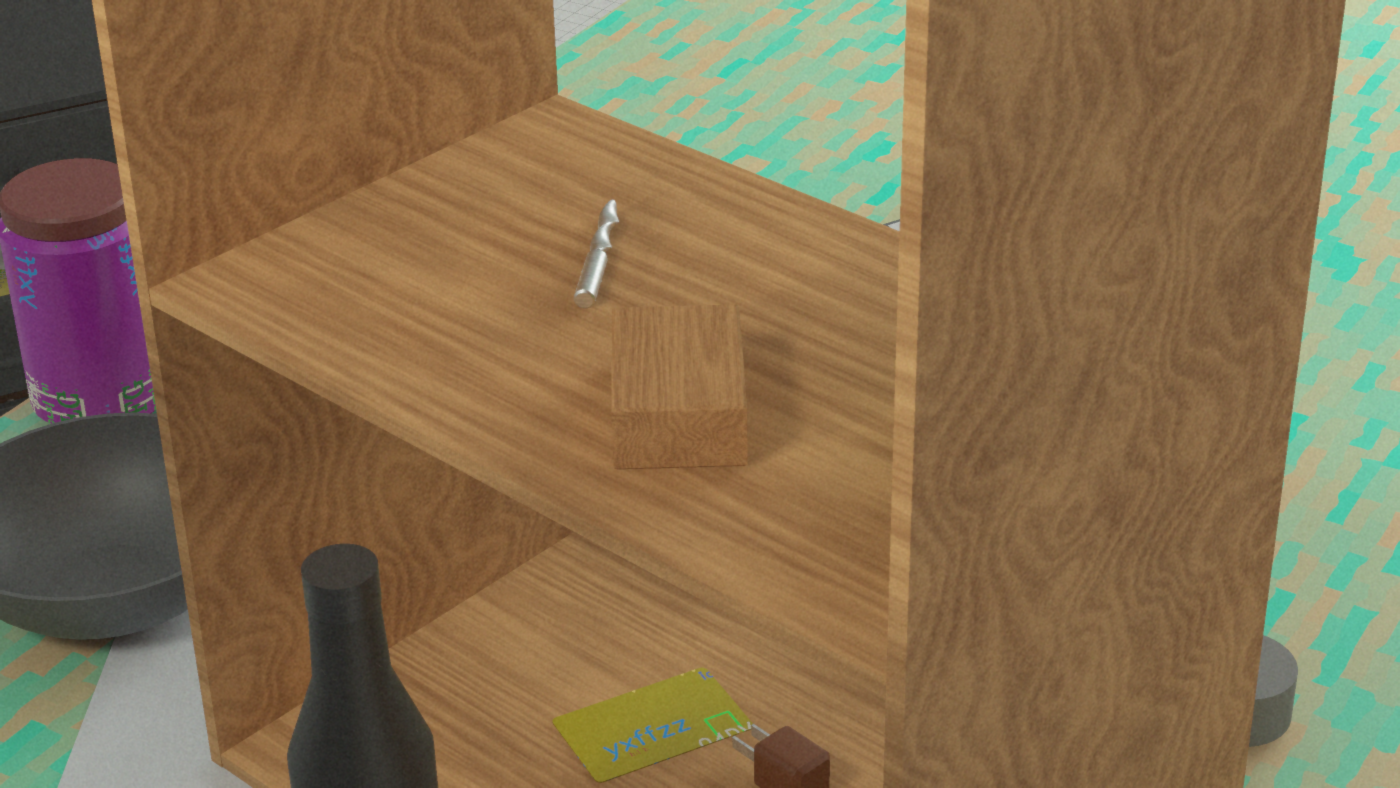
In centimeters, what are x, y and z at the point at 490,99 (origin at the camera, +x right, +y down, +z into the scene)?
(-10.0, -14.1, 121.4)

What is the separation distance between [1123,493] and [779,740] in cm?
31.9

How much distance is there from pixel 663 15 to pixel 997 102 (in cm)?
123.8

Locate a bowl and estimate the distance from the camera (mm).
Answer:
(88, 529), 1398 mm

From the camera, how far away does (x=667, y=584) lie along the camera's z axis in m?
1.34

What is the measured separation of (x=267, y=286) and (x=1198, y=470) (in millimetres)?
404

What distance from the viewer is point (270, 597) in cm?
122.2

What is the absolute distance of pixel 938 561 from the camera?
842mm

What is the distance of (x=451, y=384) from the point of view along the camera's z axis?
1.02m

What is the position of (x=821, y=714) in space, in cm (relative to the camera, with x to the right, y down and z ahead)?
(6.0, 15.8, 125.3)

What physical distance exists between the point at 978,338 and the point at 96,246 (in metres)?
0.76

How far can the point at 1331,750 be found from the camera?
123.8cm

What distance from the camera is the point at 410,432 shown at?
1000 millimetres

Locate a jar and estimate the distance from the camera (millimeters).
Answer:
(75,291), 1436 millimeters

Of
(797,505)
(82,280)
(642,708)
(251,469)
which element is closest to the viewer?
(797,505)

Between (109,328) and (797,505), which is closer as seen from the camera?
(797,505)

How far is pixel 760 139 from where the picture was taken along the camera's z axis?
1.80 m

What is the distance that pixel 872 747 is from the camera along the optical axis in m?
1.23

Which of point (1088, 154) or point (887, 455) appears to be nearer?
point (1088, 154)
